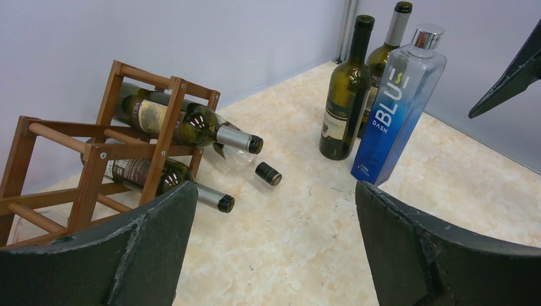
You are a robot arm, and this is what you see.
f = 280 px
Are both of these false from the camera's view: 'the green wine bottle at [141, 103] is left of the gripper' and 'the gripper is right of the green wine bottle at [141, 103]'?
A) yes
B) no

B

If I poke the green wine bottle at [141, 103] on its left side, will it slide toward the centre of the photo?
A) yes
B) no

A

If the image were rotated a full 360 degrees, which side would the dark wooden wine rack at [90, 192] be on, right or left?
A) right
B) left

B

